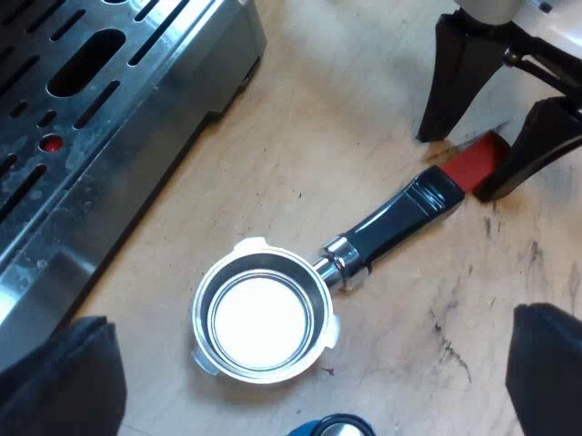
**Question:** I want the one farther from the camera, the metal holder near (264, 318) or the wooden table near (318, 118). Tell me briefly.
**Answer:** Looks like the wooden table.

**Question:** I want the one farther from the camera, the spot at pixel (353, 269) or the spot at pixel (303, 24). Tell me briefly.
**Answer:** Looks like the spot at pixel (303, 24).

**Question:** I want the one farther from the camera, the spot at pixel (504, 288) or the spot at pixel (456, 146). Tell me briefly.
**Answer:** Looks like the spot at pixel (456, 146).

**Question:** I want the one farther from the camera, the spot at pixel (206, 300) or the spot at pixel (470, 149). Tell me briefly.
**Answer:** Looks like the spot at pixel (470, 149).

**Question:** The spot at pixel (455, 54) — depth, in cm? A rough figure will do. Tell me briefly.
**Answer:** About 28 cm.

